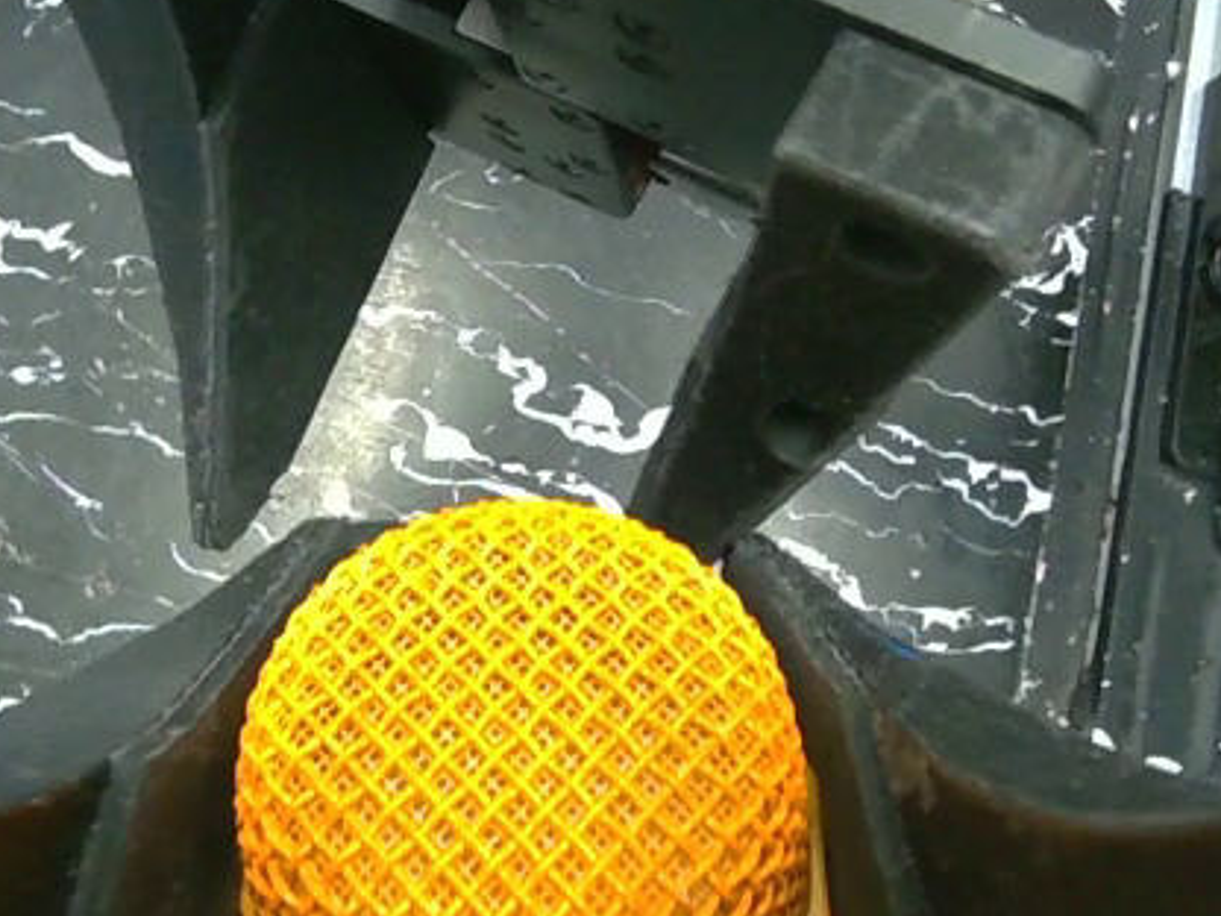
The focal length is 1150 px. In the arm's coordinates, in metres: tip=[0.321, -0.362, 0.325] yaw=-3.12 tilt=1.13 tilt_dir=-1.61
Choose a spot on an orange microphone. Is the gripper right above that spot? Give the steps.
Orange microphone: pixel (529, 820)
Where the gripper would land: (536, 552)
Gap right in the picture ≈ -0.008 m
Gap up in the picture ≈ -0.028 m
Picture right, in the arm's axes = (cos(yaw), sin(yaw)) = (cos(-3.12), sin(-3.12)) = (-1.000, -0.022)
Picture up, in the arm's axes = (-sin(yaw), cos(yaw)) = (0.022, -1.000)
Move = gap right × picture right + gap up × picture up = -0.008 × (-1.000, -0.022) + (-0.028) × (0.022, -1.000) = (0.007, 0.028) m
Goal = tip + move = (0.321, -0.362) + (0.007, 0.028) = (0.328, -0.334) m
Distance to move = √(0.007² + 0.028²) = 0.029 m
Lined up (within 0.02 m)? 0.029 ≥ 0.02, so no
